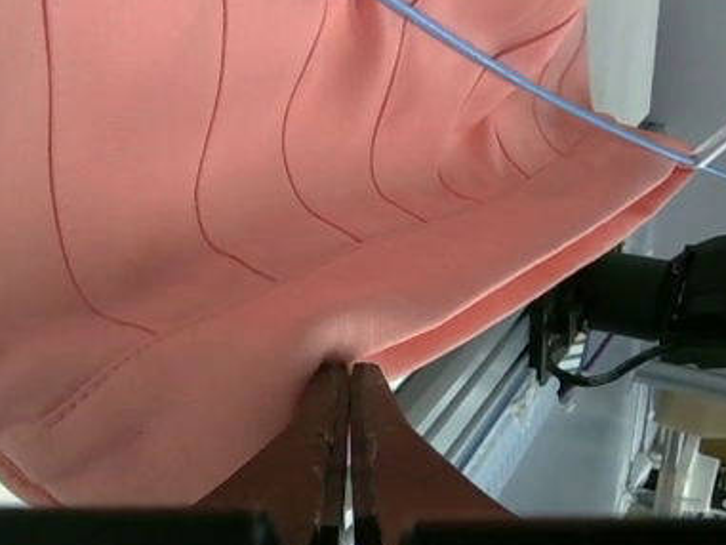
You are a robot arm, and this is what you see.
I wonder if the spot at pixel column 231, row 260 is further away from the camera than the spot at pixel column 357, row 437. True or false?
Answer: True.
Distance, the spot at pixel column 231, row 260 to the spot at pixel column 374, row 119? Round it. Write numbers in words.
Answer: Eight centimetres.
Camera-to-spot at pixel column 545, row 427 range? Round it. Write numbers in words.
Answer: Fifty-eight centimetres.
Which one is farther, camera-wise: the spot at pixel column 321, row 172 or the spot at pixel column 138, row 284?
Answer: The spot at pixel column 321, row 172.
i need the depth for the spot at pixel column 374, row 119
Round it. Write numbers in words.
Answer: Twenty-six centimetres.
Report the depth value at the spot at pixel column 197, row 216. Round it. Write numbers in words.
Answer: Twenty centimetres.
